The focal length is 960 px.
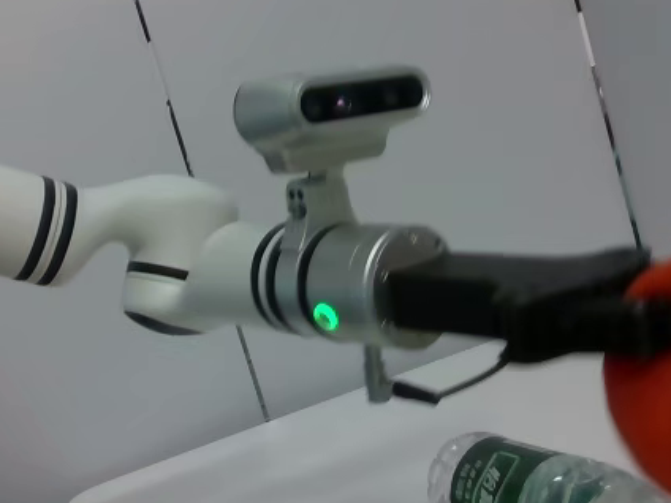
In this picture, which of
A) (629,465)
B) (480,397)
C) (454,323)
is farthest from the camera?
(480,397)

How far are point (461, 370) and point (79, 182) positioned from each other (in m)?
0.378

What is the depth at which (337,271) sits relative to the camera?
0.474m

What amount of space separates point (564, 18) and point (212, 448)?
1.703ft

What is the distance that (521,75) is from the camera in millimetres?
919

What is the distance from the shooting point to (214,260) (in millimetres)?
554

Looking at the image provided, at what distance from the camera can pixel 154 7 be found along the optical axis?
845 millimetres

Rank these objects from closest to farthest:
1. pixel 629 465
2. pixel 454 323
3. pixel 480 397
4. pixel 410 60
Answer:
pixel 454 323
pixel 629 465
pixel 480 397
pixel 410 60

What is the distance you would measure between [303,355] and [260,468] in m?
0.165

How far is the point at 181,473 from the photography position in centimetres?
80.3

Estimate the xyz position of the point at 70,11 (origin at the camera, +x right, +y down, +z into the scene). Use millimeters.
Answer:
(-230, -208, 825)

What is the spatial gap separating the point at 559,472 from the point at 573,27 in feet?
1.856

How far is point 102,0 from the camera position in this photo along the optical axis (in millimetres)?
830

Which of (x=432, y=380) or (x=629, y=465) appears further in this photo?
(x=432, y=380)

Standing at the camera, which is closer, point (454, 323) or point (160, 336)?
point (454, 323)

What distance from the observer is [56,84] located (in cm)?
82.8

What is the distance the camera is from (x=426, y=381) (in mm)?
862

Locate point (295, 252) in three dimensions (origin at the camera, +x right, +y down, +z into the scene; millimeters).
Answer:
(-21, 0, 498)

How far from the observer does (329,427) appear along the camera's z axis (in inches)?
31.96

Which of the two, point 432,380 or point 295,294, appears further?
point 432,380

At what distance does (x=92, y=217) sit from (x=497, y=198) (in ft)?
1.510

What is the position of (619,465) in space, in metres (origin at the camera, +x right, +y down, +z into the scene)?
(0.173, 0.131, 0.596)

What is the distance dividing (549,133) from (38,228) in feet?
1.772
